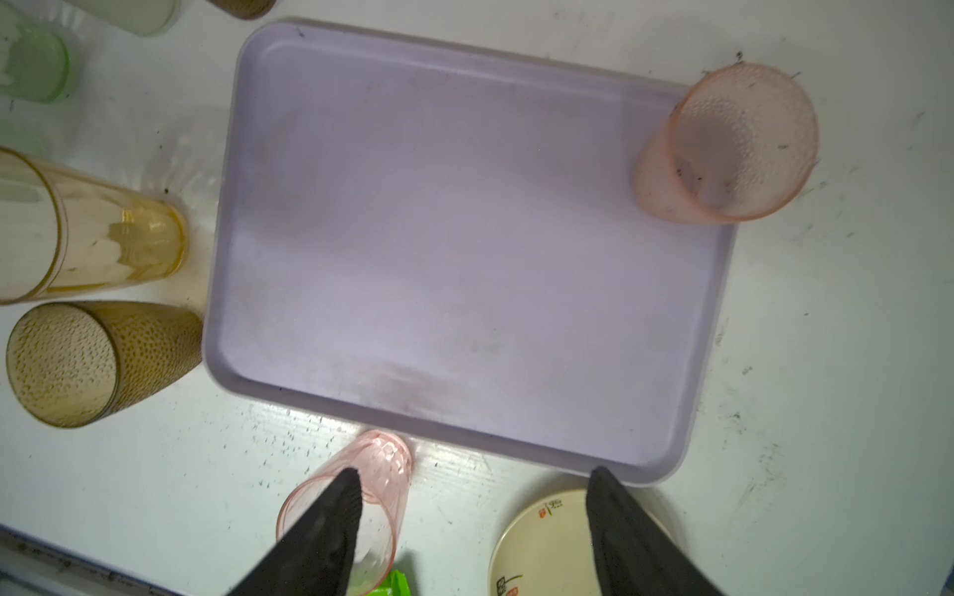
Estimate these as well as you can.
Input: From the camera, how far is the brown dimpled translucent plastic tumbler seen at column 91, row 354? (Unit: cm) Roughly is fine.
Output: Approx. 19 cm.
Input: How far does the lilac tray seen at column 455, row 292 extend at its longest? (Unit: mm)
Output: Approx. 387 mm.
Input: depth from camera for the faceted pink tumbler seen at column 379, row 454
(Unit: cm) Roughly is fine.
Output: Approx. 24 cm.
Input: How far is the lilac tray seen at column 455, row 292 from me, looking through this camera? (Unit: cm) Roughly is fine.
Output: Approx. 26 cm.
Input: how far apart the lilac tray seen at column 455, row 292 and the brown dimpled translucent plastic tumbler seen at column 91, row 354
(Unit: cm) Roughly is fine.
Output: Approx. 22 cm.
